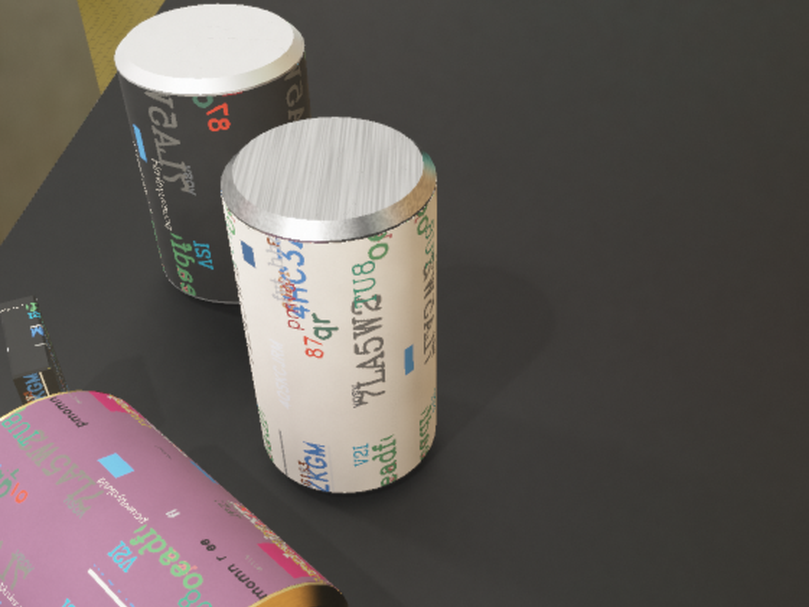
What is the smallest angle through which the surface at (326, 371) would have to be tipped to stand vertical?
0 deg
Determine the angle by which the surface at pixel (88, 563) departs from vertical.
69 deg
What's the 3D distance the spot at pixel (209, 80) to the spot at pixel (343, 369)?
5 in
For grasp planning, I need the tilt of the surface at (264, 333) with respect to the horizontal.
90 deg
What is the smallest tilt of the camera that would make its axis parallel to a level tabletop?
41 deg
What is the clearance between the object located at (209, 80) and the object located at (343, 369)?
2 in
